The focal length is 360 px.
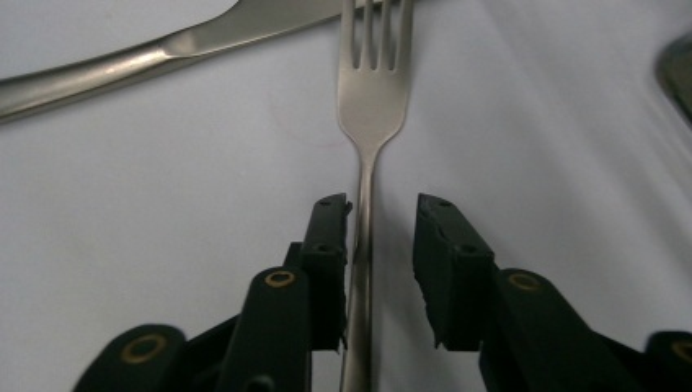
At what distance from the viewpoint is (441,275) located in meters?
0.075

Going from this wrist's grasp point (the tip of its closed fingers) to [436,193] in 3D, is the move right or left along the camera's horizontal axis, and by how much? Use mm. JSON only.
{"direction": "right", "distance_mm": 22}

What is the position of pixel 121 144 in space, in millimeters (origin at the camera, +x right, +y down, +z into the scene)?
(-80, -18, 125)

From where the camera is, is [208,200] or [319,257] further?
[208,200]

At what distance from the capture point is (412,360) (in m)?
0.121

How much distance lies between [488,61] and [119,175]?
0.442 ft

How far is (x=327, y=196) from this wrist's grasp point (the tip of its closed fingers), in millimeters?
19

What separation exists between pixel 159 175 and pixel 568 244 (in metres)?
0.143

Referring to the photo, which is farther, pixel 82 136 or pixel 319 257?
pixel 82 136

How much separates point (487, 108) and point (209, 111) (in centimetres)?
9.6

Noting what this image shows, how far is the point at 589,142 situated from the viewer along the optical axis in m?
0.118

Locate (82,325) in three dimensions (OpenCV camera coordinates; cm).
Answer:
(-9.4, 4.7, 12.6)

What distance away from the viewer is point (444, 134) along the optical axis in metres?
0.121

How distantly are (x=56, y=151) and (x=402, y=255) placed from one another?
0.422 ft

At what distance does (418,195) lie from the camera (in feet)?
0.395

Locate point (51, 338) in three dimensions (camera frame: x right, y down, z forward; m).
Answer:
(-0.106, 0.051, 0.127)

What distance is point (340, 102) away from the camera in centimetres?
12.2

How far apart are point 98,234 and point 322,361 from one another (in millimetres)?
91

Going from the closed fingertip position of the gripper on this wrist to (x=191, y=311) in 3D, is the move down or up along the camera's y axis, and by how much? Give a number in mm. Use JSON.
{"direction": "down", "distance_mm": 34}

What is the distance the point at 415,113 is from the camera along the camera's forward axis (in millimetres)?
121

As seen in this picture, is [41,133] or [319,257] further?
[41,133]

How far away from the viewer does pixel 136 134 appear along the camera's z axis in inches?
4.93

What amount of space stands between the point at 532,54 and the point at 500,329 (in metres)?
0.098

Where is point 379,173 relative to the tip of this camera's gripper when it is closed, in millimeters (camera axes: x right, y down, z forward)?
(3, -14, 9)

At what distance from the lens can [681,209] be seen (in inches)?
4.59
